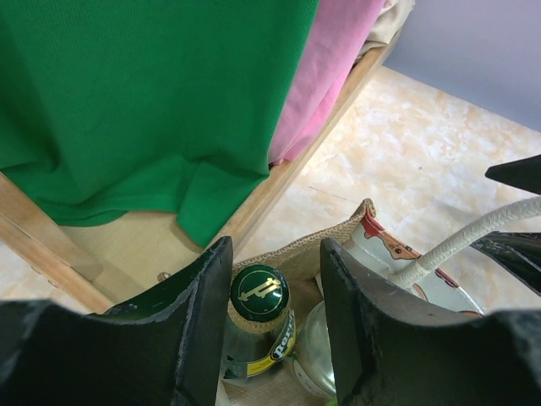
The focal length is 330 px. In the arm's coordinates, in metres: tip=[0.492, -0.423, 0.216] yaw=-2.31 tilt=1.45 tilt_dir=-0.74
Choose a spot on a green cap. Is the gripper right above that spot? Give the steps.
Green cap: pixel (259, 289)
Where the gripper would land: (267, 334)
Error right in the picture ~ -0.006 m
Error up in the picture ~ -0.020 m, after correcting for the viewing angle (in raw pixels, the point is above the landing spot)
Picture right, in the arm's axes = (cos(yaw), sin(yaw)) = (cos(-2.31), sin(-2.31)) = (-0.674, -0.739)
Picture up, in the arm's axes = (-sin(yaw), cos(yaw)) = (0.739, -0.674)
Move = error right * picture right + error up * picture up = -0.006 * (-0.674, -0.739) + (-0.020) * (0.739, -0.674) = (-0.011, 0.018) m
Target = tip + move = (0.492, -0.423) + (-0.011, 0.018) = (0.481, -0.405) m
Length of the move = sqrt((-0.011)**2 + 0.018**2) = 0.021 m
Lined up (within 0.02 m)? 0.021 >= 0.02, so no
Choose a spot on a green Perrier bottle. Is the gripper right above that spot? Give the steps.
Green Perrier bottle: pixel (259, 323)
Where the gripper would land: (267, 334)
Error right in the picture ~ -0.006 m
Error up in the picture ~ -0.032 m, after correcting for the viewing angle (in raw pixels, the point is above the landing spot)
Picture right, in the arm's axes = (cos(yaw), sin(yaw)) = (cos(-2.31), sin(-2.31)) = (-0.674, -0.739)
Picture up, in the arm's axes = (-sin(yaw), cos(yaw)) = (0.739, -0.674)
Move = error right * picture right + error up * picture up = -0.006 * (-0.674, -0.739) + (-0.032) * (0.739, -0.674) = (-0.020, 0.026) m
Target = tip + move = (0.492, -0.423) + (-0.020, 0.026) = (0.472, -0.397) m
Length of the move = sqrt((-0.020)**2 + 0.026**2) = 0.033 m
Lined up (within 0.02 m)? 0.033 >= 0.02, so no
